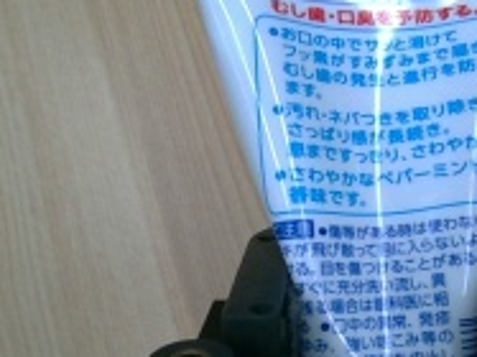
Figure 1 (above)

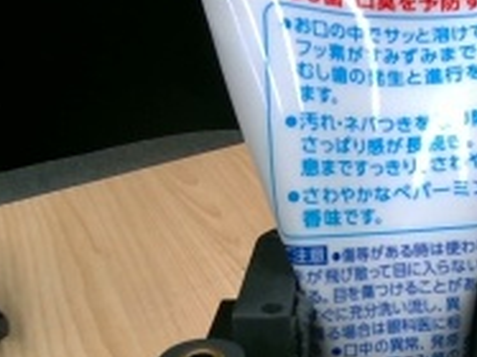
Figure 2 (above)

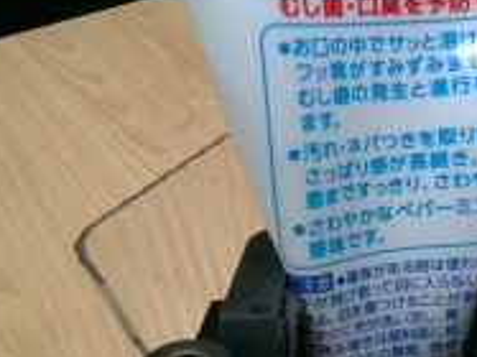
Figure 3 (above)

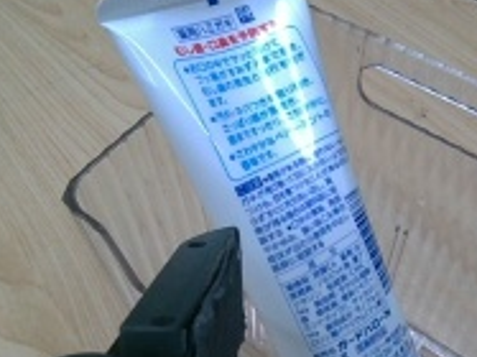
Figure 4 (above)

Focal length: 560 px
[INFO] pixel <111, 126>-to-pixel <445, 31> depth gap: 5 cm.
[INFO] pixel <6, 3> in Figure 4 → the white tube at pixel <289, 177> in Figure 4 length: 31 cm.
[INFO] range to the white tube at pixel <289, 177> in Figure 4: 15 cm.
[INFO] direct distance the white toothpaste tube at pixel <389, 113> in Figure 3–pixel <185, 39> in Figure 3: 36 cm.
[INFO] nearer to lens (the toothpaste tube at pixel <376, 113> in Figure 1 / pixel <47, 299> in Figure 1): The toothpaste tube at pixel <376, 113> in Figure 1.
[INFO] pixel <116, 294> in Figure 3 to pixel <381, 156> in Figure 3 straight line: 20 cm.
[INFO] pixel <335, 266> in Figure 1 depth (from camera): 8 cm.
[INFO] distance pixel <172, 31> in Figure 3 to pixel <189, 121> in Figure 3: 10 cm.
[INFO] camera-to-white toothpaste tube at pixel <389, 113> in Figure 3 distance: 7 cm.
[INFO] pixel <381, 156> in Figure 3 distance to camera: 7 cm.
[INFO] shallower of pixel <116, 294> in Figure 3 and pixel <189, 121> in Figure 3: Pixel <116, 294> in Figure 3.
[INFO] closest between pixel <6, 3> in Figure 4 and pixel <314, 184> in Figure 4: Pixel <314, 184> in Figure 4.
